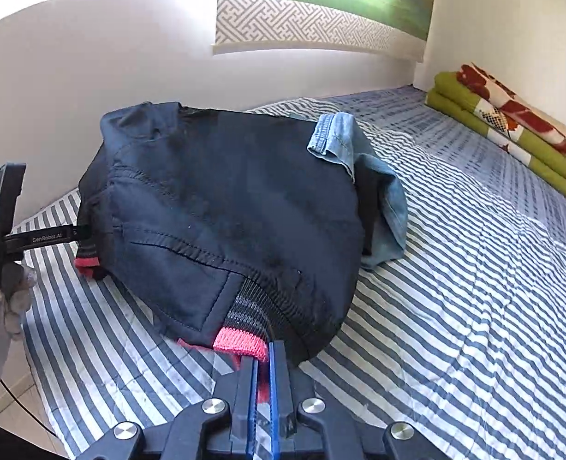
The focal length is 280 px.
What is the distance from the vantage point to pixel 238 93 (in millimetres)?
711

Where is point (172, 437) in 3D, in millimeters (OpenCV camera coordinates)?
(-27, 50, 52)

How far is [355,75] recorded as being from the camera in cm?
105.1

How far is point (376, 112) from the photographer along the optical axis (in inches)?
35.82

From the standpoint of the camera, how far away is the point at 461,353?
0.27 m

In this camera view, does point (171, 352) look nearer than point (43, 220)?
Yes

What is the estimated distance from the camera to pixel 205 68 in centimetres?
59.3

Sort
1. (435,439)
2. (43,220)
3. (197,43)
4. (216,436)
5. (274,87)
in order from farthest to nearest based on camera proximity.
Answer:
1. (274,87)
2. (197,43)
3. (43,220)
4. (435,439)
5. (216,436)

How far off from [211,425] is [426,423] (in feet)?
0.88

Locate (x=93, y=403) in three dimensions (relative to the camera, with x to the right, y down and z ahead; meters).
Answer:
(-0.194, 0.171, 0.200)

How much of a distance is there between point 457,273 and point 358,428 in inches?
15.45

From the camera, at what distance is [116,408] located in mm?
202

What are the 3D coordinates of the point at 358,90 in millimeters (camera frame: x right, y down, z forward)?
(339, -629, 1122)

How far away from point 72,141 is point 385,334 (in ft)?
2.10

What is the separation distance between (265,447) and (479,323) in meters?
0.31

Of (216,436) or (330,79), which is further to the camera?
(330,79)

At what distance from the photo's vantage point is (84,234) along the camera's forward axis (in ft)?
0.81

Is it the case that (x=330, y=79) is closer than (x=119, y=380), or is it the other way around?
(x=119, y=380)

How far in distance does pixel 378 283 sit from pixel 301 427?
305 mm

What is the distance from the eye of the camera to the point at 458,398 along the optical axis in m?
0.23

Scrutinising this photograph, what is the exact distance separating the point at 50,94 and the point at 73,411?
535 mm

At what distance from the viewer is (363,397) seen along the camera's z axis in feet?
0.77

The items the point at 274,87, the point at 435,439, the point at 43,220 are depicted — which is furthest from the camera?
the point at 274,87
